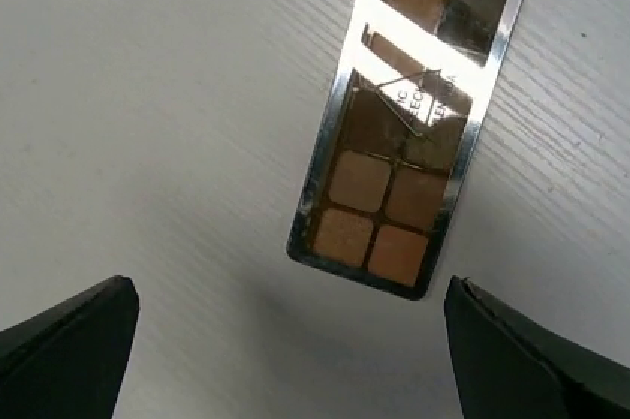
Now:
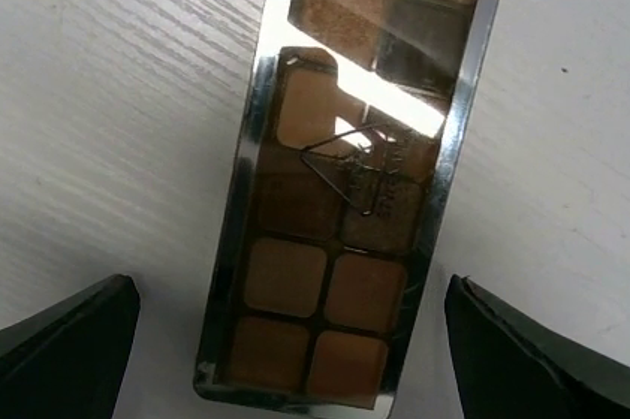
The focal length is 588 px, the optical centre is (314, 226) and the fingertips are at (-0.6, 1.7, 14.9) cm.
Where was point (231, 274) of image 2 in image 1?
[322, 174]
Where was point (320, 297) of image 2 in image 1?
[384, 198]
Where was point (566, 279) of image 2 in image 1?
[574, 205]
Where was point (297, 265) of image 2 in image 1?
[369, 173]
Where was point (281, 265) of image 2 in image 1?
[358, 172]
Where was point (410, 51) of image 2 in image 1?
[459, 20]
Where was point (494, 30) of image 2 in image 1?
[526, 3]
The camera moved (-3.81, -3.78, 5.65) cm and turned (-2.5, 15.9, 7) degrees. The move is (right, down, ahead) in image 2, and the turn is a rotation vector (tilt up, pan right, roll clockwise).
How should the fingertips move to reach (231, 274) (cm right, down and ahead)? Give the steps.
Match in image 1: (322, 174)
Lens distortion: small
Without the rotation = (322, 174) rotated by (2.5, -15.9, -7) degrees = (147, 155)
Parallax in y = 155 − 274 = -119 px
Pixels from centre = 155 − 226 = -71 px
Depth = (focal length × move down − pixels from centre × move ahead) / parallax = (588 × (-3.78) − (-71) × 5.65) / (-119) = (-2222.64 − (-401.15)) / (-119) = -1821.49 / (-119) = 15.3 cm
Right of the camera = (x − centre x) × depth / focal length = (231 − 314) × 15.3 / 588 = -2.2 cm
Down from the camera = (y − centre y) × depth / focal length = (274 − 226) × 15.3 / 588 = 1.2 cm
Offset = (right, down, depth) − fingertips = (-2.2, 1.2, 15.3) − (-0.6, 1.7, 14.9) = (-1.6, -0.5, 0.4) cm
Would closing now pinch that exact spot? maybe
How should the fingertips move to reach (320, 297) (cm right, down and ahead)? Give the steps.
Match in image 1: (384, 198)
Lens distortion: small
Without the rotation = (384, 198) rotated by (2.5, -15.9, -7) degrees = (214, 174)
Parallax in y = 174 − 297 = -123 px
Pixels from centre = 174 − 226 = -52 px
Depth = (focal length × move down − pixels from centre × move ahead) / parallax = (588 × (-3.78) − (-52) × 5.65) / (-123) = (-2222.64 − (-293.8)) / (-123) = -1928.84 / (-123) = 15.7 cm
Right of the camera = (x − centre x) × depth / focal length = (320 − 314) × 15.7 / 588 = 0.2 cm
Down from the camera = (y − centre y) × depth / focal length = (297 − 226) × 15.7 / 588 = 1.9 cm
Offset = (right, down, depth) − fingertips = (0.2, 1.9, 15.7) − (-0.6, 1.7, 14.9) = (0.8, 0.2, 0.8) cm
Would closing now pinch that exact spot? yes
